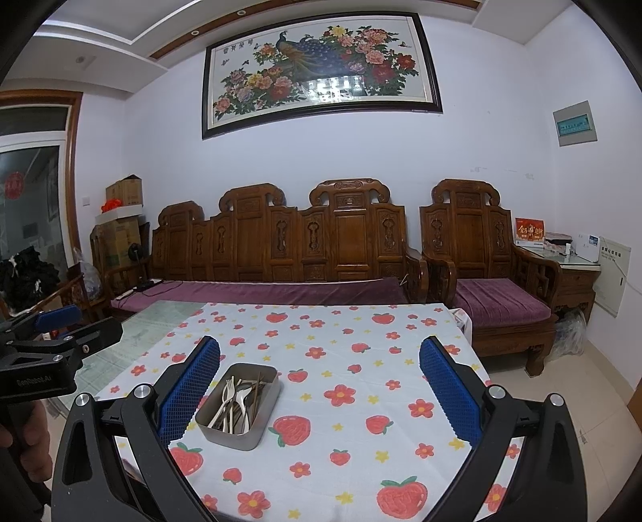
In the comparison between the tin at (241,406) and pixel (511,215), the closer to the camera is the tin at (241,406).
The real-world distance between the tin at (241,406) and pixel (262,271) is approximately 1.27 m.
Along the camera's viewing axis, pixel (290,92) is 1.41 m out.
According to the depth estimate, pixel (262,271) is 1.66 m from the camera.
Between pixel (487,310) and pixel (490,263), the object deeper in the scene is pixel (490,263).
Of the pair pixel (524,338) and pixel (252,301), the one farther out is pixel (252,301).
